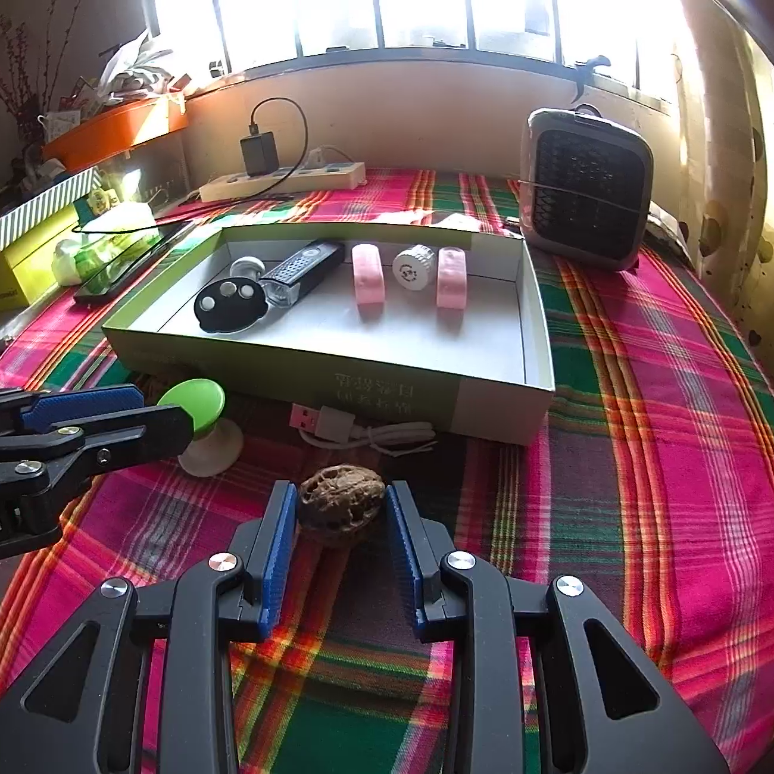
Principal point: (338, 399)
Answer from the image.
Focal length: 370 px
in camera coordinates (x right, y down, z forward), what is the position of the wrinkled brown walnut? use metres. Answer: (0.001, 0.033, 0.112)
